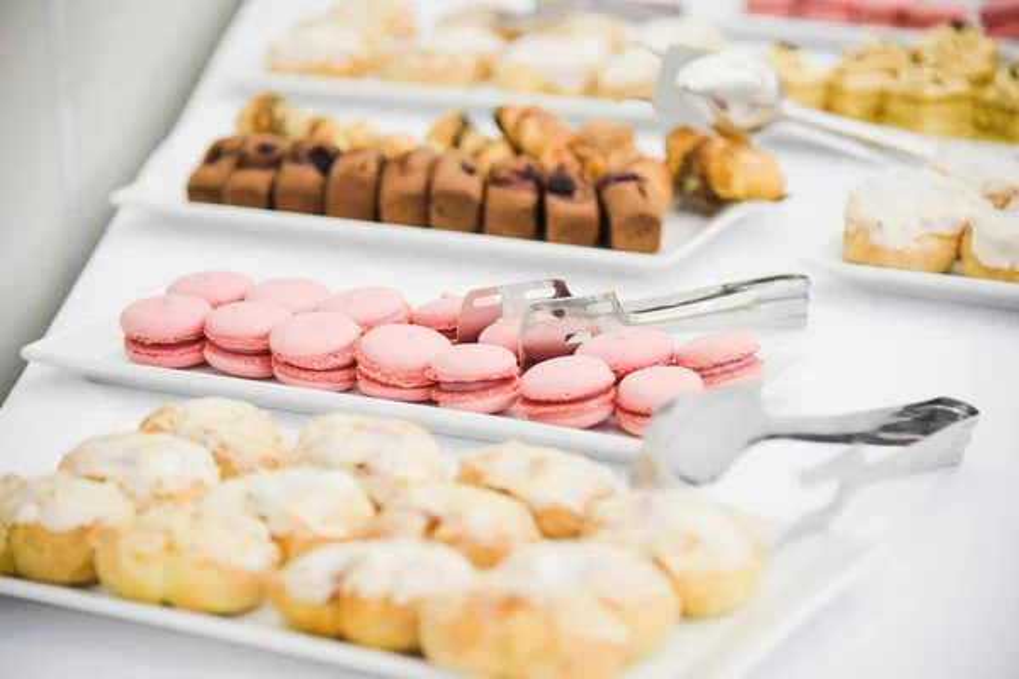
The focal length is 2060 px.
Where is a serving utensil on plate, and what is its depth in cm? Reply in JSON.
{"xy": [746, 423], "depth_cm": 93.0}
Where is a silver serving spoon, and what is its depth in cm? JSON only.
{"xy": [751, 101], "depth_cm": 142.2}
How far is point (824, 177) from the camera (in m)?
1.454
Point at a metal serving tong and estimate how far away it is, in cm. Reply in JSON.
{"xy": [613, 313], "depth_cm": 108.8}
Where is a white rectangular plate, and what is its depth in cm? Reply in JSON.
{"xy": [118, 370], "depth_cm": 108.1}
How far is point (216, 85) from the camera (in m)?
1.583
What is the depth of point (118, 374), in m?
1.082
